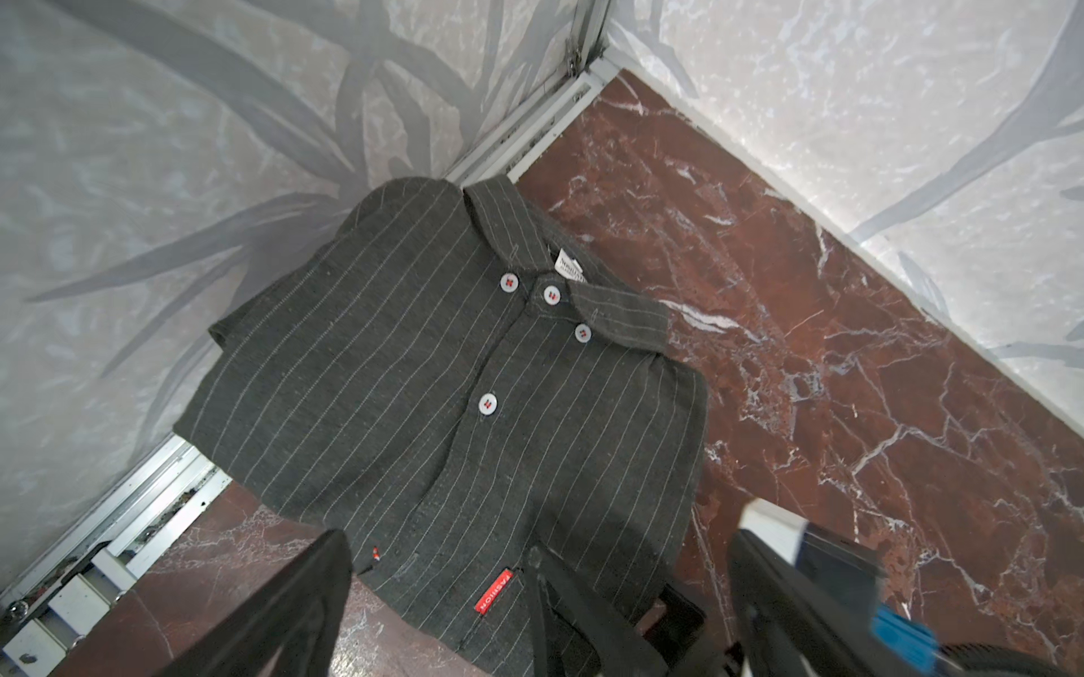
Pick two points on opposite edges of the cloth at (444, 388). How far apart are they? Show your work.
Physical size ≈ 23.9 cm
Endpoints: (298, 269), (665, 570)
Size in pixels = √((665 − 298)² + (570 − 269)²) = 475 px
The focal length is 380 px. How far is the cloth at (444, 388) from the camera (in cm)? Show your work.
Distance = focal length × physical size / size in pixels = 380 × 23.9 / 475 = 19.1 cm
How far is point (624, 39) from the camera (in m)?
0.453
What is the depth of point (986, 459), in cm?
38.6
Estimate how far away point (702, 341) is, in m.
0.367
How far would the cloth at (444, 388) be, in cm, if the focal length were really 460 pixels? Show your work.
Distance = focal length × physical size / size in pixels = 460 × 23.9 / 475 = 23.1 cm
